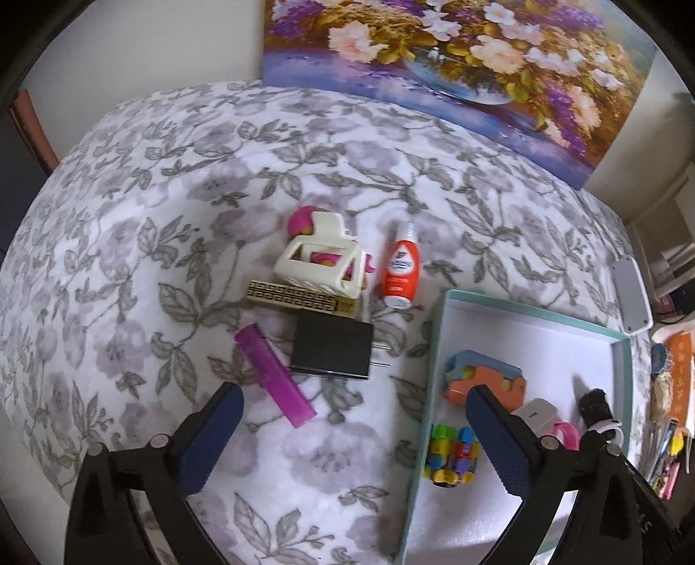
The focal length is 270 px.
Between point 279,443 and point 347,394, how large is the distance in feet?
0.202

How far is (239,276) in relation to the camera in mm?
204

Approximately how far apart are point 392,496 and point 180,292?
23.6 centimetres

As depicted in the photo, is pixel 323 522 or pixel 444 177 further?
pixel 444 177

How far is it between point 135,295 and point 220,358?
0.113 meters

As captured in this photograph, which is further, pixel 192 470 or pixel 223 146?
pixel 223 146

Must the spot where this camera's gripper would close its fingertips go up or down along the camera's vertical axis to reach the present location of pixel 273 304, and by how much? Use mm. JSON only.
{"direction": "up", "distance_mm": 36}

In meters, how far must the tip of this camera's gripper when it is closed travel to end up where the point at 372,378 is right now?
0.063

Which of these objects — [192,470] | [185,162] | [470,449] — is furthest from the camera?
[185,162]

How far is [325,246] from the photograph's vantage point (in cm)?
17.0

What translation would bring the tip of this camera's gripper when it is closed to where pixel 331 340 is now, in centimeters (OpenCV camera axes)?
(-1.3, -1.3, 3.7)

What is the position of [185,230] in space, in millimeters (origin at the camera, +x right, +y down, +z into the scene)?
(-160, -72, 214)

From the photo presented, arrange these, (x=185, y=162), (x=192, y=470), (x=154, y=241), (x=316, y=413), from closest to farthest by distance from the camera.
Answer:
(x=192, y=470)
(x=316, y=413)
(x=154, y=241)
(x=185, y=162)

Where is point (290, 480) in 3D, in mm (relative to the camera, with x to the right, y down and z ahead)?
(-43, 123, 157)

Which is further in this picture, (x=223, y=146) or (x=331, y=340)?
(x=223, y=146)

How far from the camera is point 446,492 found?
160 millimetres

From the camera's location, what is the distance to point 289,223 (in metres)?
0.194

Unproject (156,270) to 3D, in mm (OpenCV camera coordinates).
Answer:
(-181, -32, 198)

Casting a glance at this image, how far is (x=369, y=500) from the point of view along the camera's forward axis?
157 millimetres

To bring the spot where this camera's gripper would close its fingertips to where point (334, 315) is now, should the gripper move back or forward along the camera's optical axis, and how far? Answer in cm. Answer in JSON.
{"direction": "forward", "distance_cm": 4.5}

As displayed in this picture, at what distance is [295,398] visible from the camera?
168mm

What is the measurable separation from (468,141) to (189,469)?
1.430ft

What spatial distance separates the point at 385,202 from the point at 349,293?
0.116m

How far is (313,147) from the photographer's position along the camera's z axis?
0.804ft

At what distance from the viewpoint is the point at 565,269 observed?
0.248m

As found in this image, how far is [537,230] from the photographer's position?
262 mm

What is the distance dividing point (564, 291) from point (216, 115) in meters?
0.521
